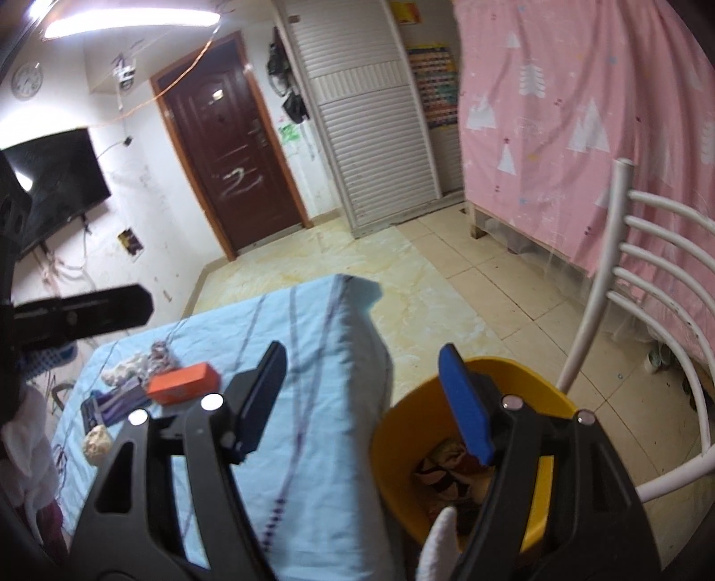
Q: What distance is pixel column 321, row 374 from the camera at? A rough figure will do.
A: The camera is 8 in from pixel column 321, row 374.
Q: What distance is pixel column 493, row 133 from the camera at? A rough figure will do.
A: The camera is 43 in from pixel column 493, row 133.
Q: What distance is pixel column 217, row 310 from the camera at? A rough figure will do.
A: The camera is 13 in from pixel column 217, row 310.
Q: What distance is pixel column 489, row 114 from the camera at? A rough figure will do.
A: The camera is 42 in from pixel column 489, row 114.
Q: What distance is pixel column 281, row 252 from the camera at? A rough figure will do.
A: The camera is 90 in from pixel column 281, row 252.
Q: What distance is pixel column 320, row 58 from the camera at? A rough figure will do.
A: The camera is 52 in from pixel column 320, row 58.
